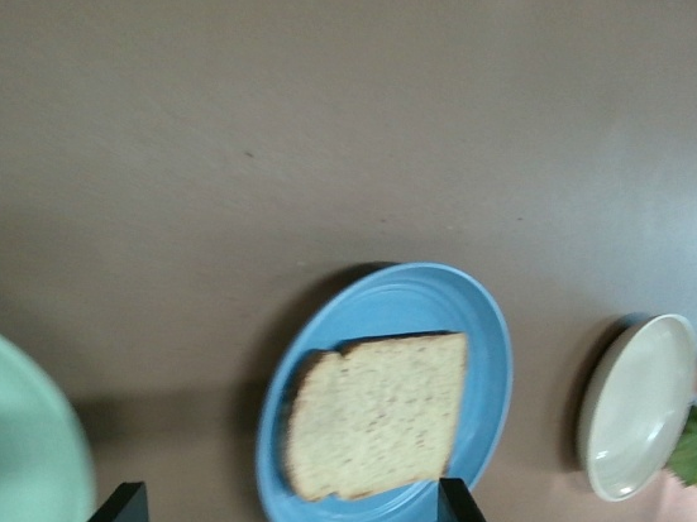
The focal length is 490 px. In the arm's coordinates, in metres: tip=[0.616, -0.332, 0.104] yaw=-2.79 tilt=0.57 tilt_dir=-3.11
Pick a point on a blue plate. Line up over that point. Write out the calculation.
Blue plate: at (407, 297)
Spot straight below the gripper: (194, 380)
Offset right in the image: about 0.139 m
Offset up in the image: about 0.027 m
Image right, in the arm's axes = (cos(yaw), sin(yaw)) = (cos(-2.79), sin(-2.79)) = (-0.939, -0.344)
Image up, in the arm's axes = (-sin(yaw), cos(yaw)) = (0.344, -0.939)
Move = offset right * image right + offset up * image up = 0.139 * (-0.939, -0.344) + 0.027 * (0.344, -0.939) = (-0.121, -0.073) m
Goal = tip + move = (0.616, -0.332) + (-0.121, -0.073) = (0.495, -0.405) m
Length of the move = sqrt((-0.121)^2 + (-0.073)^2) = 0.141 m
Lined up to begin with (within 0.02 m)? 0.141 >= 0.02, so no
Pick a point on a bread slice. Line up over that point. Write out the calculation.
Bread slice: at (371, 424)
Spot straight below the gripper: (194, 380)
Offset right in the image: about 0.103 m
Offset up in the image: about -0.047 m
Image right, in the arm's axes = (cos(yaw), sin(yaw)) = (cos(-2.79), sin(-2.79)) = (-0.939, -0.344)
Image up, in the arm's axes = (-sin(yaw), cos(yaw)) = (0.344, -0.939)
Move = offset right * image right + offset up * image up = 0.103 * (-0.939, -0.344) + (-0.047) * (0.344, -0.939) = (-0.113, 0.009) m
Goal = tip + move = (0.616, -0.332) + (-0.113, 0.009) = (0.503, -0.323) m
Length of the move = sqrt((-0.113)^2 + 0.009^2) = 0.113 m
Lined up to begin with (within 0.02 m)? 0.113 >= 0.02, so no
